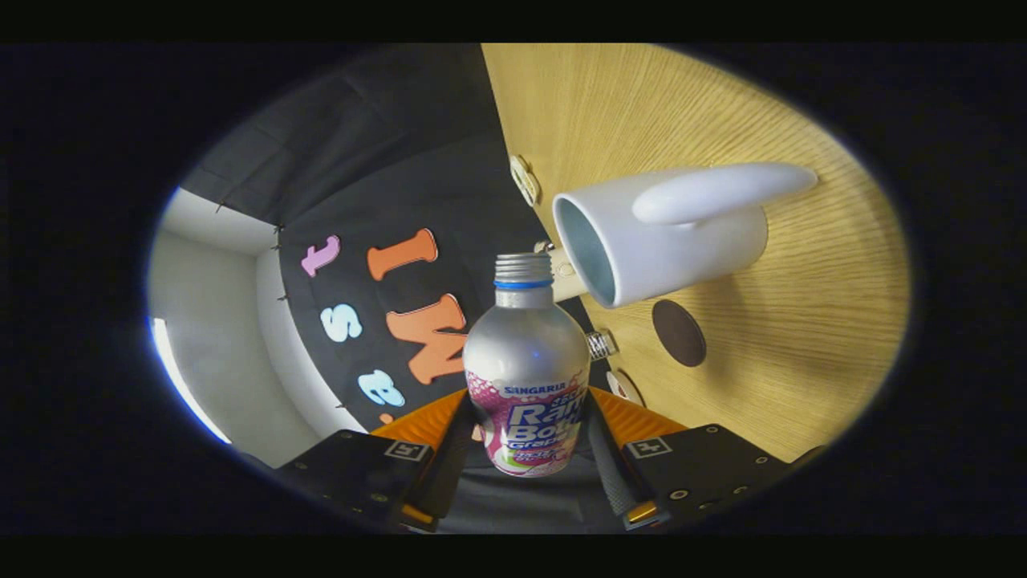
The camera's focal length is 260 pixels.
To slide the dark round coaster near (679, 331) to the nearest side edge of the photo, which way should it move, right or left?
right
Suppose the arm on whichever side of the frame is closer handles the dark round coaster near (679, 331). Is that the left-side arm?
no
